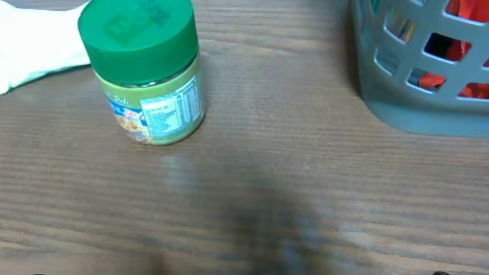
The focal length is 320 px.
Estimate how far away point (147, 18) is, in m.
0.18
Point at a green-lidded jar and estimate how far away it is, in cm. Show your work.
Position in the image: (138, 33)
Endpoints: (97, 75), (199, 64)
Size in pixels = √((199 − 97)² + (75 − 64)²) = 103 px
Physical size ≈ 6.2 cm
Depth = focal length × physical size ÷ size in pixels = 320 × 6.2 ÷ 103 = 19.3 cm
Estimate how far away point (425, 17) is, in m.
0.16
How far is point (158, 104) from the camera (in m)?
0.20
